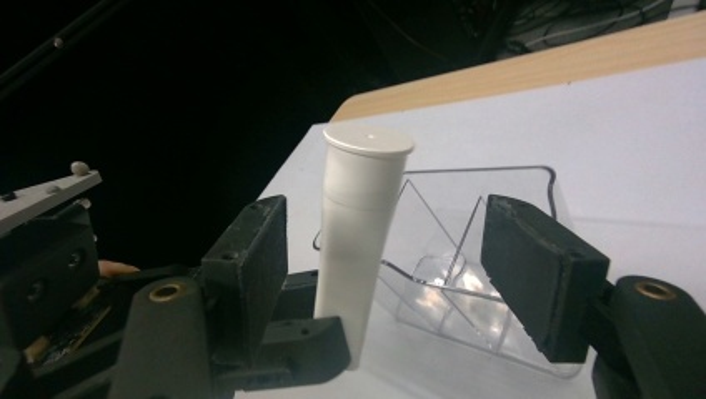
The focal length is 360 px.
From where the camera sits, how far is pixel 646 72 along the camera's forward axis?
11.29 inches

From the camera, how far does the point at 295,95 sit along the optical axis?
1.25m

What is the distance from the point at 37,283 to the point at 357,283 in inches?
4.65

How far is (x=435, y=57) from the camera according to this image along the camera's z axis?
1.42m

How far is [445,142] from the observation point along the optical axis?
15.02 inches

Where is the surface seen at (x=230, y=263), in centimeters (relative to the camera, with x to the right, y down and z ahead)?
(-2.2, 1.2, 6.6)

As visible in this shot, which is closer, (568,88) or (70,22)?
(568,88)

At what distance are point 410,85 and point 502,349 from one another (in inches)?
16.98

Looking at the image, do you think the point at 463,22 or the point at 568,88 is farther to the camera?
the point at 463,22

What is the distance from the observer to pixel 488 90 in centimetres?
42.9

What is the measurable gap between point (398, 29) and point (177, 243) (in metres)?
1.07

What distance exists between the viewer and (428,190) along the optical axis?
0.21 metres

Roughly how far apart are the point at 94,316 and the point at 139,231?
0.94m

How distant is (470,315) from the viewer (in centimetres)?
17.7

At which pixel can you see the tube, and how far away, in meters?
[355, 218], 0.103 meters

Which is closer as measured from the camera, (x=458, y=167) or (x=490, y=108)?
(x=458, y=167)

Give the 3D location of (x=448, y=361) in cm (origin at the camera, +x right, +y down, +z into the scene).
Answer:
(6.2, 10.5, 23.2)

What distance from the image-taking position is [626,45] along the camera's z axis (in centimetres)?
34.6
